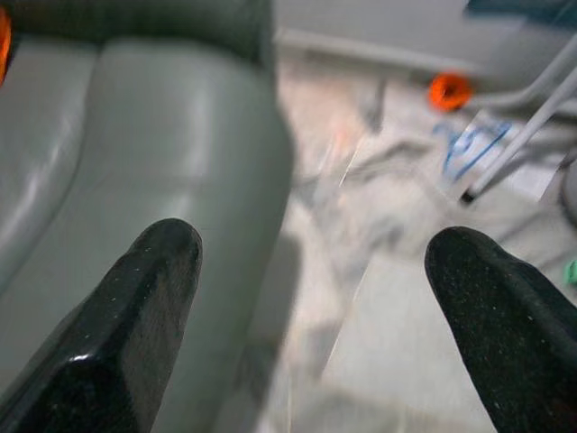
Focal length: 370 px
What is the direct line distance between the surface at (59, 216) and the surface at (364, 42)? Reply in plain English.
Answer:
They're about 838 millimeters apart.
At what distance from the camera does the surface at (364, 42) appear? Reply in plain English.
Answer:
Somewhere near 963 millimeters.
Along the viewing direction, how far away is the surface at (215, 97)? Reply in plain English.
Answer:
About 434 millimeters.
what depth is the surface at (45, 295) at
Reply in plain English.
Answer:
Estimated at 356 millimeters.
